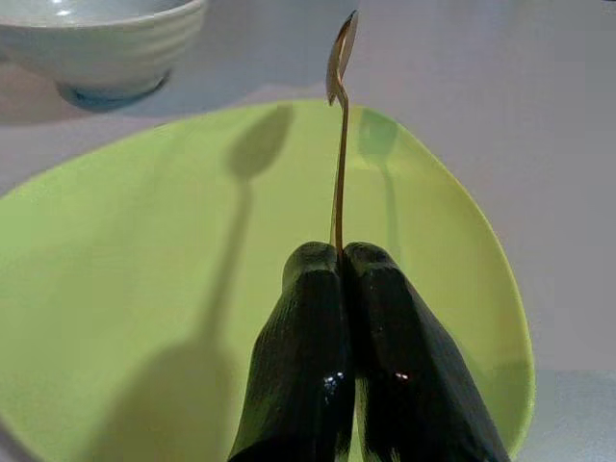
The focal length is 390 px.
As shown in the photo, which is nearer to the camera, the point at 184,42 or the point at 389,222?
the point at 389,222

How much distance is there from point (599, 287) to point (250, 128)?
0.593ft

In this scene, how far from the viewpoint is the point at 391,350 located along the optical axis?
2.47 inches

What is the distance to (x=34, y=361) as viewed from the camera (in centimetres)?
12.2

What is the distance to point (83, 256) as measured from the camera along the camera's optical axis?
0.154 m

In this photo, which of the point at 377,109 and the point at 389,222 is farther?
the point at 377,109

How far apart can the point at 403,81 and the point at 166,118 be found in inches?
6.73

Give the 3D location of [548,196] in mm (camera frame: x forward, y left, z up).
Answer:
(199, -123, 16)

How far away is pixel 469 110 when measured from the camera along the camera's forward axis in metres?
0.259

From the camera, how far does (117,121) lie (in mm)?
232

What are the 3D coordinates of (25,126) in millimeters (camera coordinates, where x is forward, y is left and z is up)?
(226, 165, 59)

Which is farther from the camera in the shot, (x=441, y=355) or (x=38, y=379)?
(x=38, y=379)

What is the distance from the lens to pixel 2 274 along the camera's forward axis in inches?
5.61

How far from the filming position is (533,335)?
0.461 feet

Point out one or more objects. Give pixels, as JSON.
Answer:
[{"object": "spoon", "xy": [343, 145]}]

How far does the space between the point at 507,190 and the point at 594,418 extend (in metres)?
0.113

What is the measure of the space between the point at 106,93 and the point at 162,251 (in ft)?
0.514

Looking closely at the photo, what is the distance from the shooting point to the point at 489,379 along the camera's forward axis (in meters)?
0.123
